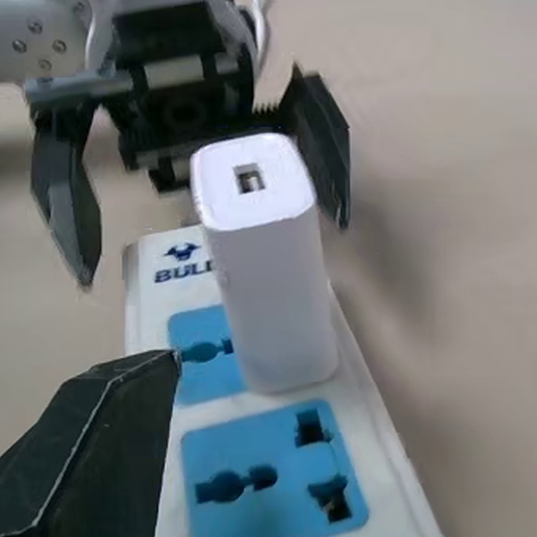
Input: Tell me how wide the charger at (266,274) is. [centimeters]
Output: About 2.3 cm
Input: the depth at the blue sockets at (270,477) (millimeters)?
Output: About 136 mm
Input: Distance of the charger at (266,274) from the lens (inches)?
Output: About 5.2 in
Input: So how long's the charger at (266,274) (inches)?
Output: About 2.4 in
